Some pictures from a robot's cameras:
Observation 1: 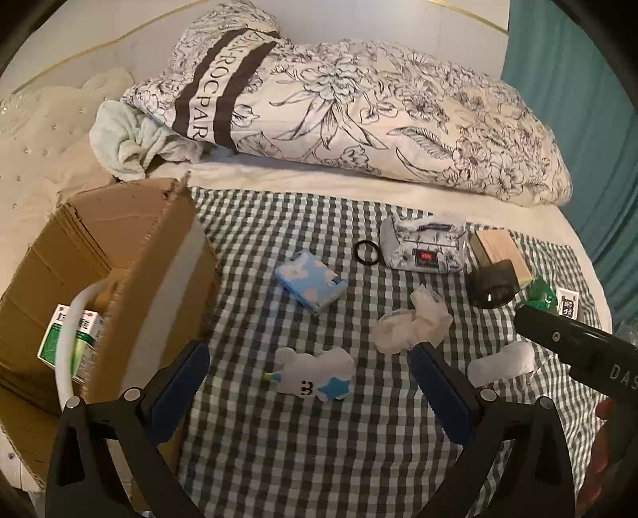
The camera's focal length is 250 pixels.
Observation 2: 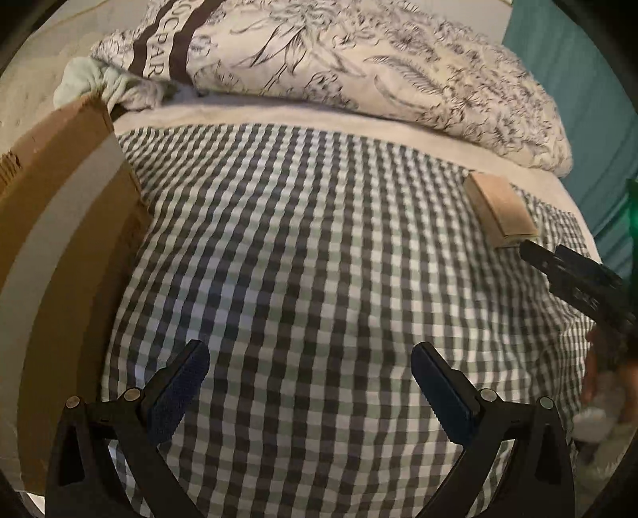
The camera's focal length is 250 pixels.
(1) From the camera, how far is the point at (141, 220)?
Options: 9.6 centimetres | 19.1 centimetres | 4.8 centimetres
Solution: 19.1 centimetres
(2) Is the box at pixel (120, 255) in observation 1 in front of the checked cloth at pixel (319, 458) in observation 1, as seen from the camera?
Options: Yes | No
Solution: No
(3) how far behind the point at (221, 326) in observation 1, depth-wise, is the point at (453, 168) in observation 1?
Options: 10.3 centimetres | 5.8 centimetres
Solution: 10.3 centimetres
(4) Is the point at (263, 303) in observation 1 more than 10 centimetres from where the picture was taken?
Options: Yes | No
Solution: Yes
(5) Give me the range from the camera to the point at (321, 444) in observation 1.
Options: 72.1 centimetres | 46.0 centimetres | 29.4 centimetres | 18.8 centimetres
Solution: 18.8 centimetres
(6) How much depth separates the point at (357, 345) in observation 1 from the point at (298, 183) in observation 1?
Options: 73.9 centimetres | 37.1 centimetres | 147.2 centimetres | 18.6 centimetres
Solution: 18.6 centimetres
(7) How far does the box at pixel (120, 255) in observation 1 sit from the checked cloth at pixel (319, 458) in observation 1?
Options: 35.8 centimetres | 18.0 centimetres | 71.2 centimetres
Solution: 35.8 centimetres
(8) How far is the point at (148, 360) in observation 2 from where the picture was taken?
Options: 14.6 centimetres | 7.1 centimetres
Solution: 14.6 centimetres
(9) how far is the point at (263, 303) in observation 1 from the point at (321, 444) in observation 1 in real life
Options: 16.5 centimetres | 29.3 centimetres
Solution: 16.5 centimetres
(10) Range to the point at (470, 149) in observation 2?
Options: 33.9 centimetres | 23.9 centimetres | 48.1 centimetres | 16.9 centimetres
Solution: 33.9 centimetres
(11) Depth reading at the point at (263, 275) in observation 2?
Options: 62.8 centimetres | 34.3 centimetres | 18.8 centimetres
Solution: 18.8 centimetres
